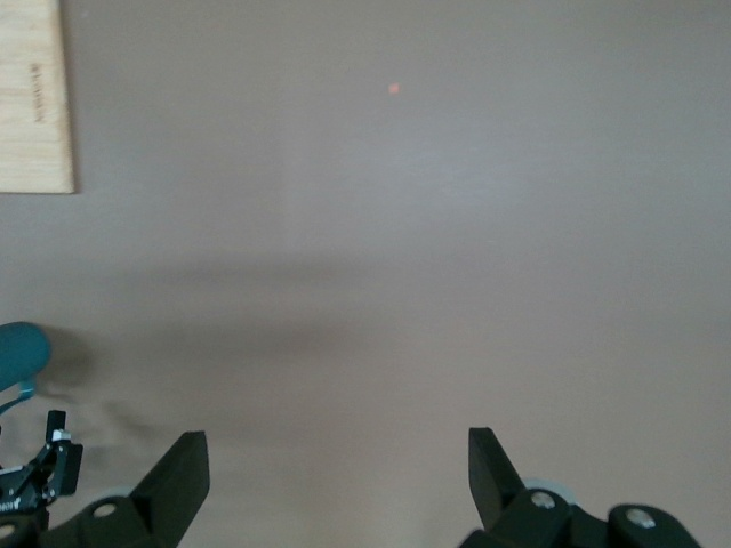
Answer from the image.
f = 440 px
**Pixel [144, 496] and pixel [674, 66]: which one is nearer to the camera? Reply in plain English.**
Closer: pixel [144, 496]

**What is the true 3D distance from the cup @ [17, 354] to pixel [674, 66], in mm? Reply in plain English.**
It comes to 896mm.

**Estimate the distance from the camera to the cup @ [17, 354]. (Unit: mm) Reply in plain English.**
I'd say 550mm.

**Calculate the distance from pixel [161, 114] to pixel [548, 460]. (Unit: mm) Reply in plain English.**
They're about 696mm apart.

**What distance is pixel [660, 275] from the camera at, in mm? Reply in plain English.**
About 581mm from the camera.

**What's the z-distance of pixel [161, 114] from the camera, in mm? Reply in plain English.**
About 555mm from the camera.

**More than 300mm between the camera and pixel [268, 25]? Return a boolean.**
True

